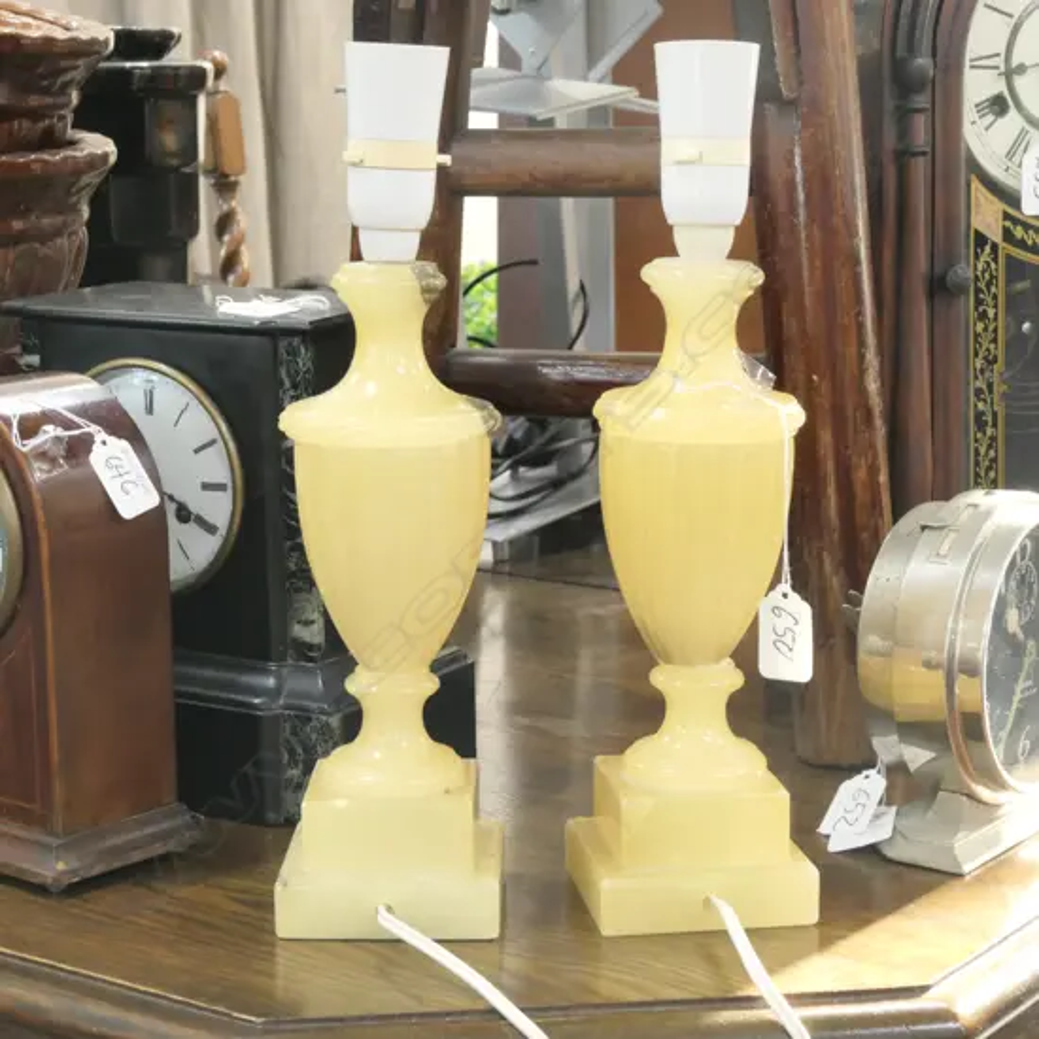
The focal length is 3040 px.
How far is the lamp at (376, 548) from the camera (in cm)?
134.9
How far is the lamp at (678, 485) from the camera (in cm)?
135.9
